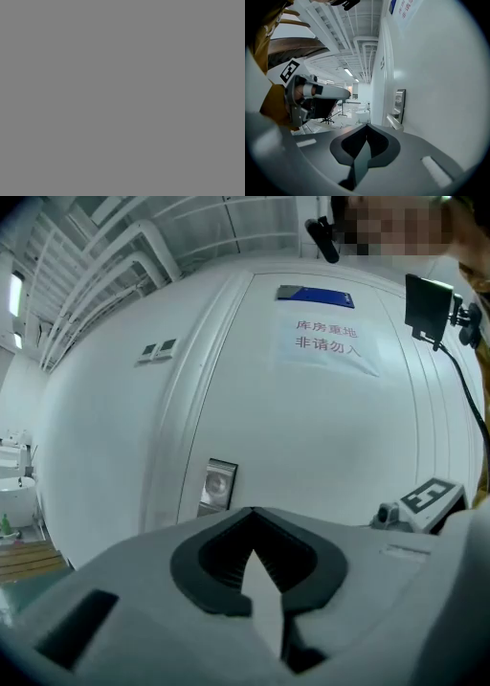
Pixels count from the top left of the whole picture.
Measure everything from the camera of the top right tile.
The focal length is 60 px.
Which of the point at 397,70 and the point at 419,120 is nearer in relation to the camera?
the point at 419,120

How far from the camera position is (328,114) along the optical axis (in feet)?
0.412

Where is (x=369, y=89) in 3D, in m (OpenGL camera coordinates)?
(0.112, 0.524, -3.865)

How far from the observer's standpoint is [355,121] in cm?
251.2

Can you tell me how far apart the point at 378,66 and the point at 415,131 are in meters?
1.025

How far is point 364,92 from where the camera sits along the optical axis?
3.887 meters

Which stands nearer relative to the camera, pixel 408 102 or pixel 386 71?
pixel 408 102

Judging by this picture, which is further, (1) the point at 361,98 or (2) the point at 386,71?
(1) the point at 361,98

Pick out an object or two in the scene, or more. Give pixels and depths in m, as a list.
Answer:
- handle [394,123]: 0.174 m
- lock [399,102]: 0.247 m

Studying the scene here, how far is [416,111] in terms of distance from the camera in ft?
0.485

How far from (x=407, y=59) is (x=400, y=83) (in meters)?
0.114

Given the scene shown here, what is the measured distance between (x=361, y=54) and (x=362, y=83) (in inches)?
92.88

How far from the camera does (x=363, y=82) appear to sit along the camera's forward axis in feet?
12.662

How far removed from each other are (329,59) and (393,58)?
2.681 meters

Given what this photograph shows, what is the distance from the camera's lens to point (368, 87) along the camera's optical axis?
3.862 metres

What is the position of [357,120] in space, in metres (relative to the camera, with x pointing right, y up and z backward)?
(-0.438, -1.054, -2.456)

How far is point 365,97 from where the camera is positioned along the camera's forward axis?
3901mm

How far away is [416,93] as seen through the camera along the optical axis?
0.500ft
